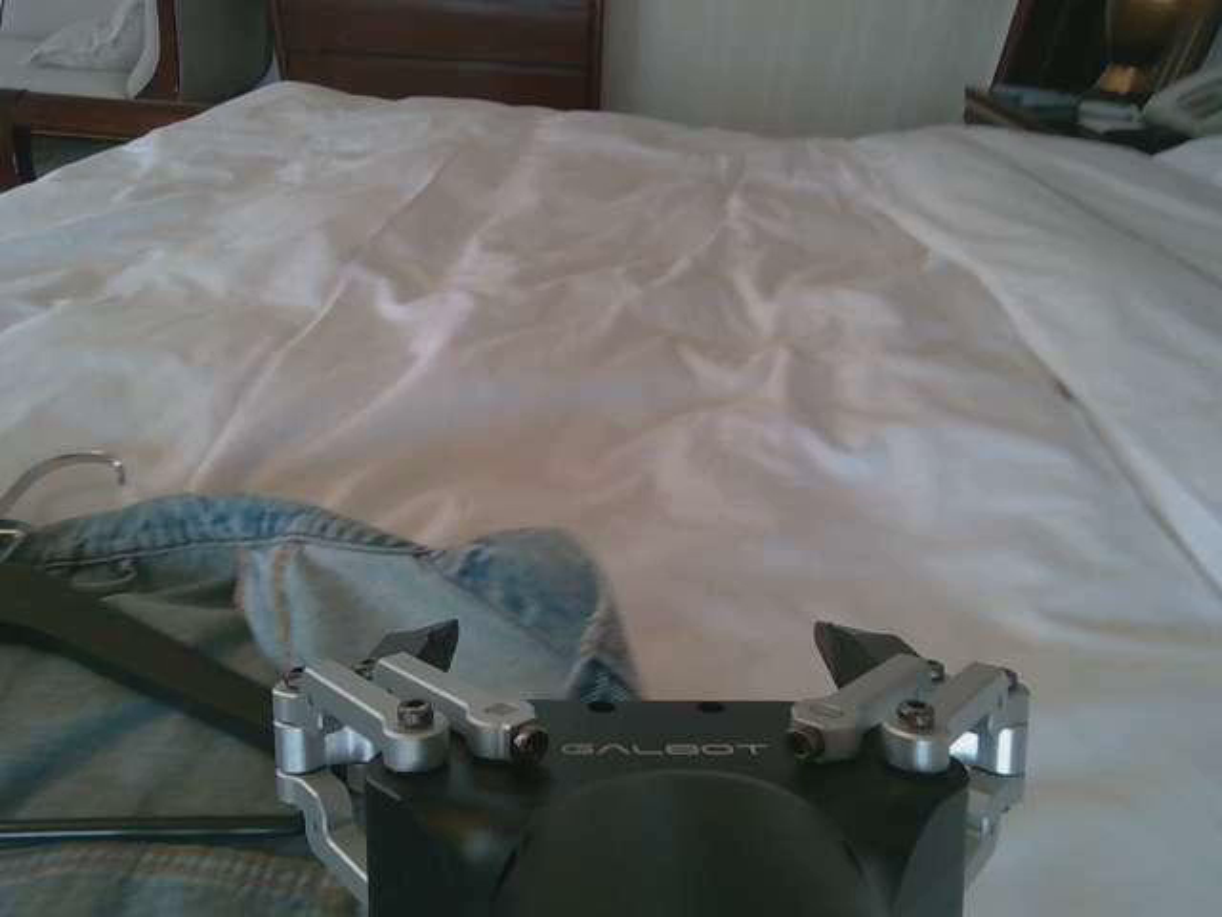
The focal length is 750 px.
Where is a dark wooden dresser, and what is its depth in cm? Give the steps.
Position in the image: (524, 52)
Edge pixels: (277, 54), (600, 54)
Size in the image = 600 - 277 = 323 px
True size: about 114.3 cm
Distance from the camera = focal length * true size / size in the image = 750 * 114.3 / 323 = 265.4 cm
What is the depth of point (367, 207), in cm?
81.9
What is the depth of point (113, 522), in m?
0.390
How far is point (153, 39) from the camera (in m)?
2.396
